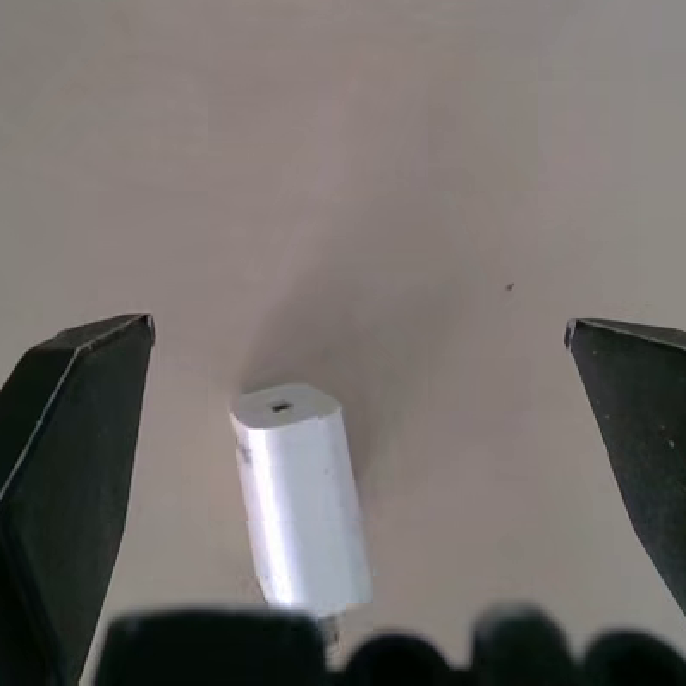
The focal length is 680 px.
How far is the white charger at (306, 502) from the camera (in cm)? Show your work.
Real size: about 2.9 cm
Endpoints: (246, 512), (357, 495)
Size in pixels = sqrt((357 - 246)^2 + (512 - 495)^2) = 112 px
Distance = focal length * real size / size in pixels = 680 * 2.9 / 112 = 17.6 cm
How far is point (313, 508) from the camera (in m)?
0.165
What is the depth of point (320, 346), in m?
0.198
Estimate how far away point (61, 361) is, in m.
0.074
